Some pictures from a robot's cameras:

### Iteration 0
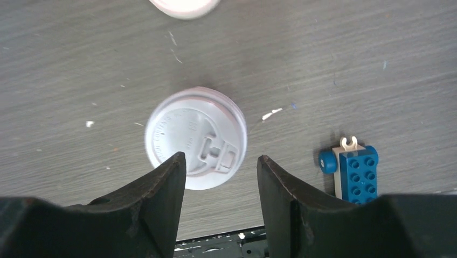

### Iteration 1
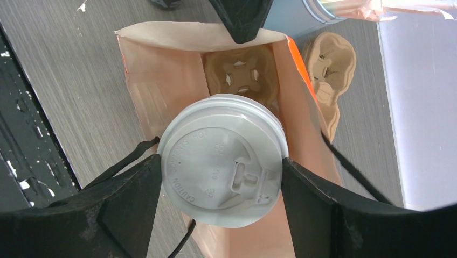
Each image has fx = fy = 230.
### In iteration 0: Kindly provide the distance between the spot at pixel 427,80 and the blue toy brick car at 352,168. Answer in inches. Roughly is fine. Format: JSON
{"estimate_in": 6}

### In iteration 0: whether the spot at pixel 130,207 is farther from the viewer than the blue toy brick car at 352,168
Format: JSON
{"estimate": false}

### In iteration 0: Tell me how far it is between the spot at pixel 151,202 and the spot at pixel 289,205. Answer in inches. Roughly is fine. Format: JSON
{"estimate_in": 2}

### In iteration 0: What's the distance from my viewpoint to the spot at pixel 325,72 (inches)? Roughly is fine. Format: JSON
{"estimate_in": 11}

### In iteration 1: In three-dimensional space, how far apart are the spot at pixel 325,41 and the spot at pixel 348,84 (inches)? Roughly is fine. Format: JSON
{"estimate_in": 4}

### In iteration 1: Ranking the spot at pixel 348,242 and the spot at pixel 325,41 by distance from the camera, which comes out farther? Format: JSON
{"estimate": "spot at pixel 325,41"}

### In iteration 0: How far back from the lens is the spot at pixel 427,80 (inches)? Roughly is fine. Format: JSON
{"estimate_in": 11}

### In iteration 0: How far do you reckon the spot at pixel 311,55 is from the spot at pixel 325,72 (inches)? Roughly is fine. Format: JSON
{"estimate_in": 1}

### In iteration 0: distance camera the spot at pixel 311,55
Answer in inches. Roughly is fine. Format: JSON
{"estimate_in": 11}

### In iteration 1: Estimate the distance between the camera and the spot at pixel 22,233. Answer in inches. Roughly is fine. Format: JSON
{"estimate_in": 2}

